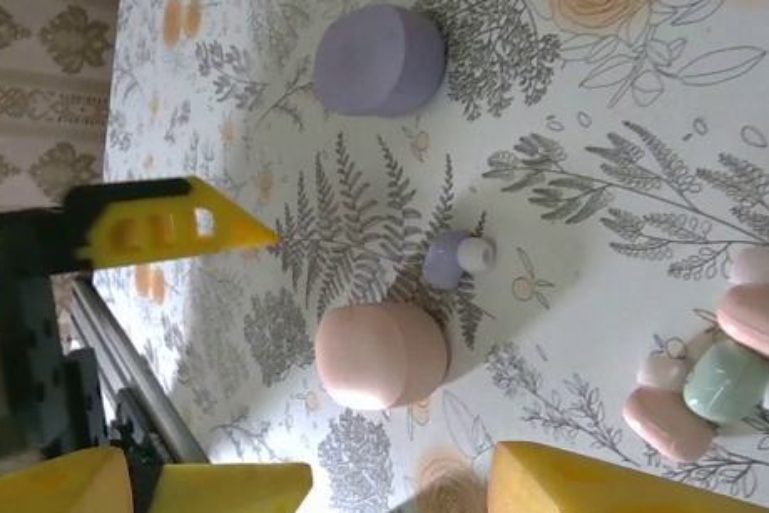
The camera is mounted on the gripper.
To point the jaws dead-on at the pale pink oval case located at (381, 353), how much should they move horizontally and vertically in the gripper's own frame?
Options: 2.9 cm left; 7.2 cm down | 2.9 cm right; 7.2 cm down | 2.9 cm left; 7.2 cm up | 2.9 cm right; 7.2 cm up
2.9 cm right; 7.2 cm down

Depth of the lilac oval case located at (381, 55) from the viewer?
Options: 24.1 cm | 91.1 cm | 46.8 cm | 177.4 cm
24.1 cm

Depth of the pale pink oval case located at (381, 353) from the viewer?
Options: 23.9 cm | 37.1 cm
23.9 cm

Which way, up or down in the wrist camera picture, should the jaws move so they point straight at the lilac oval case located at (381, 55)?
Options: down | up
up

